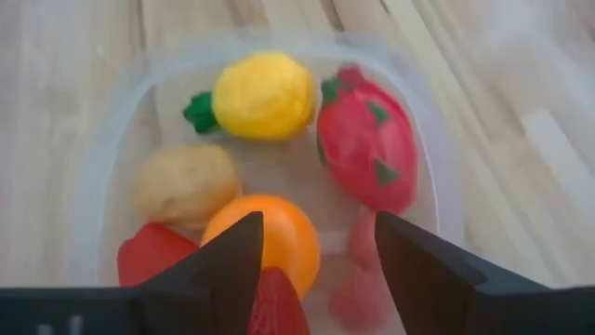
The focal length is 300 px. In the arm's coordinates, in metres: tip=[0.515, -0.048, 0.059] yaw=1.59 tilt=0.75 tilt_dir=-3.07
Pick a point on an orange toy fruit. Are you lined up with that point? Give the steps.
Orange toy fruit: at (292, 245)
Spot straight below the gripper: (321, 233)
Gap right in the picture ≈ -0.012 m
Gap up in the picture ≈ -0.007 m
Picture right, in the arm's axes = (cos(yaw), sin(yaw)) = (cos(1.59), sin(1.59)) = (-0.019, 1.000)
Picture up, in the arm's axes = (-sin(yaw), cos(yaw)) = (-1.000, -0.019)
Move = gap right · picture right + gap up · picture up = -0.012 · (-0.019, 1.000) + (-0.007) · (-1.000, -0.019) = (0.007, -0.012) m
Target = tip + move = (0.515, -0.048) + (0.007, -0.012) = (0.522, -0.060) m
Distance to move = √(0.007² + (-0.012)²) = 0.014 m
Lined up (within 0.02 m)? 0.014 < 0.02, so yes
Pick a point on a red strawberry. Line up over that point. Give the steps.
Red strawberry: at (158, 247)
Spot straight below the gripper: (321, 233)
Gap right in the picture ≈ -0.074 m
Gap up in the picture ≈ -0.006 m
Picture right, in the arm's axes = (cos(yaw), sin(yaw)) = (cos(1.59), sin(1.59)) = (-0.019, 1.000)
Picture up, in the arm's axes = (-sin(yaw), cos(yaw)) = (-1.000, -0.019)
Move = gap right · picture right + gap up · picture up = -0.074 · (-0.019, 1.000) + (-0.006) · (-1.000, -0.019) = (0.007, -0.074) m
Target = tip + move = (0.515, -0.048) + (0.007, -0.074) = (0.522, -0.122) m
Distance to move = √(0.007² + (-0.074)²) = 0.074 m
Lined up to begin with (within 0.02 m)? 0.074 ≥ 0.02, so no
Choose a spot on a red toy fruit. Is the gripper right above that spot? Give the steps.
Red toy fruit: at (366, 140)
Spot straight below the gripper: (321, 233)
Gap right in the picture ≈ 0.022 m
Gap up in the picture ≈ 0.042 m
Picture right, in the arm's axes = (cos(yaw), sin(yaw)) = (cos(1.59), sin(1.59)) = (-0.019, 1.000)
Picture up, in the arm's axes = (-sin(yaw), cos(yaw)) = (-1.000, -0.019)
Move = gap right · picture right + gap up · picture up = 0.022 · (-0.019, 1.000) + 0.042 · (-1.000, -0.019) = (-0.042, 0.021) m
Target = tip + move = (0.515, -0.048) + (-0.042, 0.021) = (0.473, -0.027) m
Distance to move = √((-0.042)² + 0.021²) = 0.047 m
Lined up (within 0.02 m)? 0.047 ≥ 0.02, so no
